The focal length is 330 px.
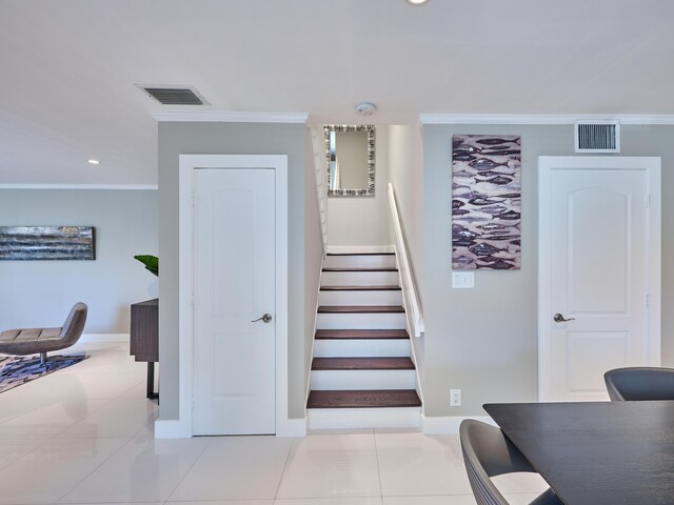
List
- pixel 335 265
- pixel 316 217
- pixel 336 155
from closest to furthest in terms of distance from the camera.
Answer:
pixel 316 217, pixel 335 265, pixel 336 155

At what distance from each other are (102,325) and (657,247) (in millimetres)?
6879

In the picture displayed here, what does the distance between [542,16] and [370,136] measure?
12.4 feet

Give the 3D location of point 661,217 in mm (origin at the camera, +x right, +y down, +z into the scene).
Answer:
(2548, -277, 2562)

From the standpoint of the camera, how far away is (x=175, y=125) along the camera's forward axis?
99.7 inches

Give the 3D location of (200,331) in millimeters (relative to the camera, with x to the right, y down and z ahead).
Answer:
(-1050, 612, 2516)

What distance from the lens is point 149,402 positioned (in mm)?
3160

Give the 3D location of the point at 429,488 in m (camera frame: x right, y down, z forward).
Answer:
(0.55, 1.41, 1.94)

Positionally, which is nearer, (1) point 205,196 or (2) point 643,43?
(2) point 643,43

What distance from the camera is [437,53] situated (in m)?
1.75

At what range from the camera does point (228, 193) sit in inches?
99.3

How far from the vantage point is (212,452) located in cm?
231

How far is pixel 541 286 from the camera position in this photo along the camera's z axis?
8.38 feet

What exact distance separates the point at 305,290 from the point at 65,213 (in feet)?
15.9

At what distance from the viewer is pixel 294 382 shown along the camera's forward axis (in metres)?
2.54

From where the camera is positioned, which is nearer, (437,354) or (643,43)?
(643,43)

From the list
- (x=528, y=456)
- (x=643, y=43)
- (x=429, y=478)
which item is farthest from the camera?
(x=429, y=478)

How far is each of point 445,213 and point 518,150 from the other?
2.45ft

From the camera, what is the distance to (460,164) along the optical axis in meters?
2.56

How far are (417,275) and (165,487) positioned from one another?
2.27 metres

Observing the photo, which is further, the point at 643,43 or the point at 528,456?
the point at 643,43

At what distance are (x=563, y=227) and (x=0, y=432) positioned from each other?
4.74m

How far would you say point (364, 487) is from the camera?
1949mm
